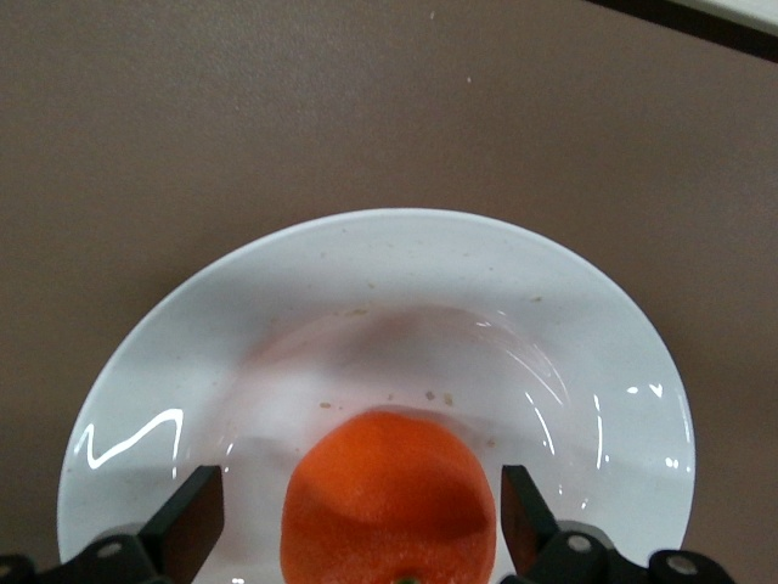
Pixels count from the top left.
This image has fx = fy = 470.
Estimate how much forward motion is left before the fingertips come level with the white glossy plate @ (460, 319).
1.7 cm

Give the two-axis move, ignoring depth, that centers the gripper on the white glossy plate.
3.5 cm to the right and 5.3 cm up

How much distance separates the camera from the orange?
14.1 cm

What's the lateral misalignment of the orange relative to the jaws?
1.0 cm to the right

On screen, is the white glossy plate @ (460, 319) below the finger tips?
no

